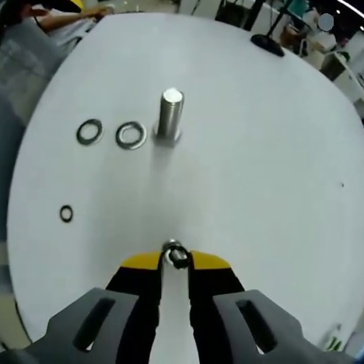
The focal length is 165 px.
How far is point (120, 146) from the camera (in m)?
0.170
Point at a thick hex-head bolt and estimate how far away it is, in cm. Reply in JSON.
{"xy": [169, 110], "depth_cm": 12.4}
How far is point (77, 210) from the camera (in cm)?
14.9
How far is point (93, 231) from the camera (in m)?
0.146
